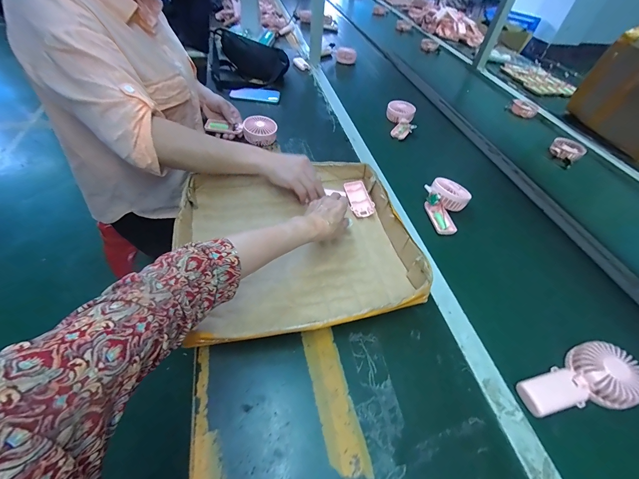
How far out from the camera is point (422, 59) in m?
1.640

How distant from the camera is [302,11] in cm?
188.9

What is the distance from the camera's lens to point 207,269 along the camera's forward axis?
1.064 feet

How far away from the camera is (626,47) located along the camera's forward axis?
0.951 metres

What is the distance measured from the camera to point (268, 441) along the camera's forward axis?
0.363 metres

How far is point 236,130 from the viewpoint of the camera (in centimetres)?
79.7

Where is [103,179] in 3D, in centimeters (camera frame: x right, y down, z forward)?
(-54.2, -15.0, 73.3)

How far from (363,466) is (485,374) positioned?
0.224m

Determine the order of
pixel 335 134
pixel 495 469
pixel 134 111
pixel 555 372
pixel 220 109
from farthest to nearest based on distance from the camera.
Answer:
pixel 335 134 > pixel 220 109 > pixel 134 111 > pixel 555 372 > pixel 495 469

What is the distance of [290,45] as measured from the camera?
1.677 meters

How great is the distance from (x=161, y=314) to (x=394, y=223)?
44.8cm

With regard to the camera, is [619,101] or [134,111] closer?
[134,111]

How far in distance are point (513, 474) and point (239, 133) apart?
34.02 inches

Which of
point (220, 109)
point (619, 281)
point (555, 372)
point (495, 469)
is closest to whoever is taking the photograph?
point (495, 469)

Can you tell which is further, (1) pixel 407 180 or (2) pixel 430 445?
(1) pixel 407 180

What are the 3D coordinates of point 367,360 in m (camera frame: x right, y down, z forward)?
(0.073, 0.182, 0.439)

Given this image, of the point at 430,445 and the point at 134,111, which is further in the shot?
the point at 134,111

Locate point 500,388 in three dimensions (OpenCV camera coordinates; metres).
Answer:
(0.264, 0.217, 0.426)

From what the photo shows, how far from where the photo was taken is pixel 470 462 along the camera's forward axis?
0.369 metres

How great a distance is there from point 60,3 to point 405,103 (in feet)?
2.854

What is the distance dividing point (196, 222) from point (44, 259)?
1673 millimetres

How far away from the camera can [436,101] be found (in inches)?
42.91

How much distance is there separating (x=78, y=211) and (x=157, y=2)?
1.427 m
